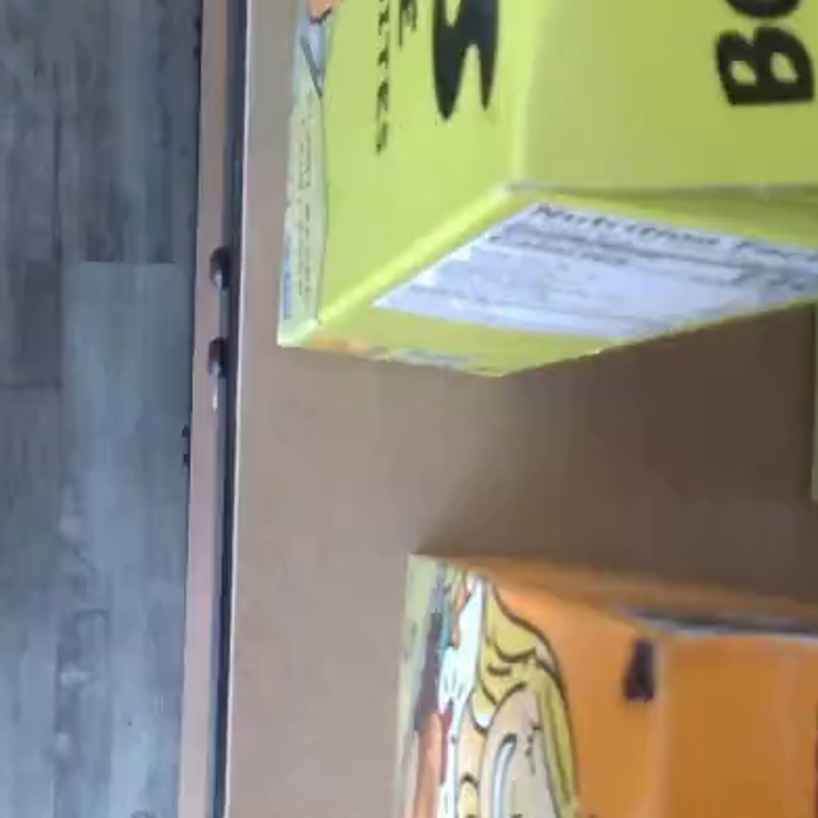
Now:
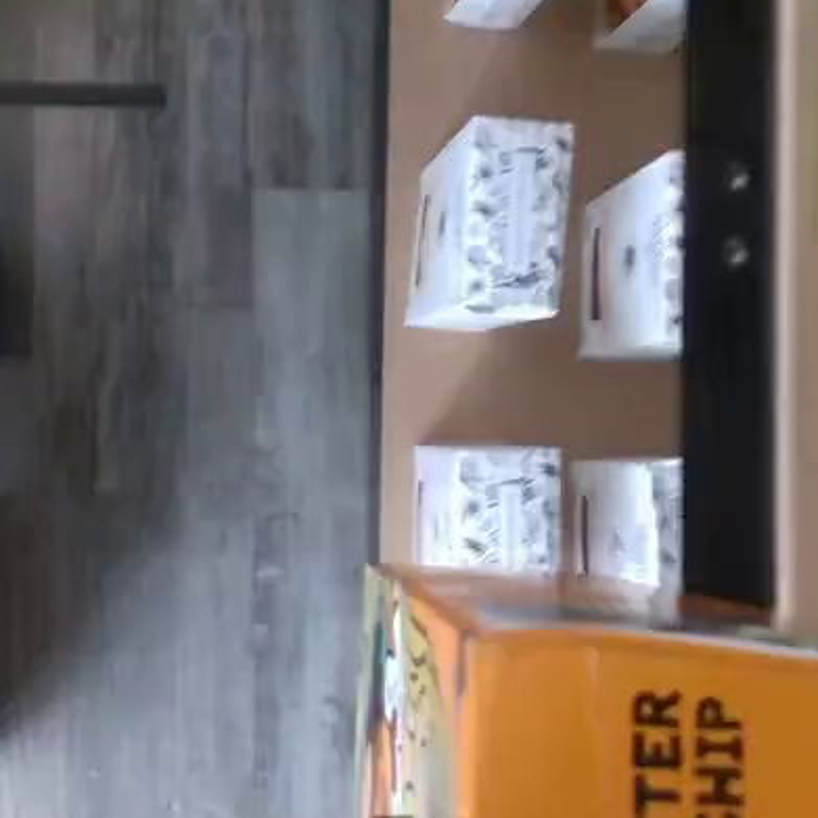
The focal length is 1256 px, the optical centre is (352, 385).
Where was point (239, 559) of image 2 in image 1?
[41, 662]
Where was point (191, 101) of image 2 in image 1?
out of view
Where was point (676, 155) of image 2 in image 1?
hidden
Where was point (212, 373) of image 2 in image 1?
[15, 459]
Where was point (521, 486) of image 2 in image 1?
hidden
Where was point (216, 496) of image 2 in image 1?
[17, 593]
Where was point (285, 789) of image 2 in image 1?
out of view
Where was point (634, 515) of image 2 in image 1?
hidden
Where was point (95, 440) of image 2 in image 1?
out of view
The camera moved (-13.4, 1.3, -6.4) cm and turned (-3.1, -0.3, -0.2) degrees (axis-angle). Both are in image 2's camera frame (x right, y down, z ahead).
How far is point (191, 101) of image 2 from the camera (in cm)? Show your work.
In image 1: out of view, so can't triangulate
Depth by eye ≈ 101.8 cm
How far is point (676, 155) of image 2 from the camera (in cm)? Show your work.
In image 1: hidden, so can't triangulate
Depth by eye ≈ 81.2 cm
